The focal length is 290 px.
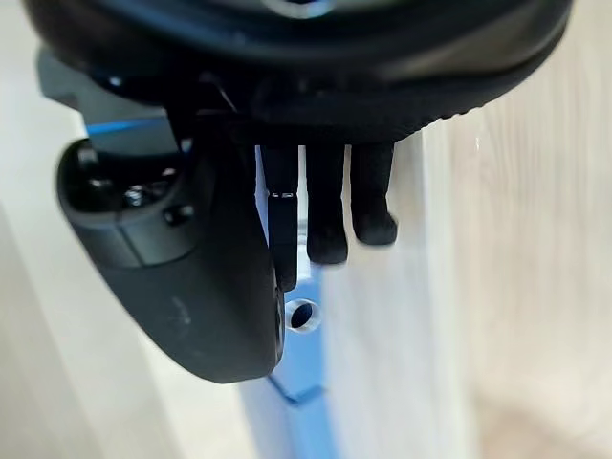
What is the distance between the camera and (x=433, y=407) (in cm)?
14.9

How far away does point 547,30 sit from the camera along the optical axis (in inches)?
2.11

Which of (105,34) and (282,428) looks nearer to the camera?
(105,34)

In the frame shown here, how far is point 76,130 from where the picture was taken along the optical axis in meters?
0.30

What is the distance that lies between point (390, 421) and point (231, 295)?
0.551ft

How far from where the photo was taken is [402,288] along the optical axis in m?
0.14

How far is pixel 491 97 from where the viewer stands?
0.239 ft

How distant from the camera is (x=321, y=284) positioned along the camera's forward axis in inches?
7.32

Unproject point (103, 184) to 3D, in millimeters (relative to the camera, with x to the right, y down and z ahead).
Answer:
(-34, -8, 48)

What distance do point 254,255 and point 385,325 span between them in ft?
0.38

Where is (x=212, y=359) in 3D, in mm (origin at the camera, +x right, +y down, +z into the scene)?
(-23, 29, 67)

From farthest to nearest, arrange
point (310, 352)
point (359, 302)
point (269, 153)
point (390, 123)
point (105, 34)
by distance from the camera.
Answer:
1. point (310, 352)
2. point (359, 302)
3. point (269, 153)
4. point (390, 123)
5. point (105, 34)

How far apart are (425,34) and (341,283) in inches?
5.45

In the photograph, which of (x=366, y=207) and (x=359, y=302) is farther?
(x=359, y=302)

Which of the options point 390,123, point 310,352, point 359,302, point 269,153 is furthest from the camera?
point 310,352

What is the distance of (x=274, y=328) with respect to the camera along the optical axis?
8.0 cm

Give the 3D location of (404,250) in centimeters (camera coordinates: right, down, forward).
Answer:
(4.3, 0.8, 13.1)

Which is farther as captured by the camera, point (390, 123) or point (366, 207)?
point (366, 207)

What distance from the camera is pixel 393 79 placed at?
1.99 inches

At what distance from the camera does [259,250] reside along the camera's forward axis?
6.8cm

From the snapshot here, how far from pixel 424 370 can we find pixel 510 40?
0.471 ft
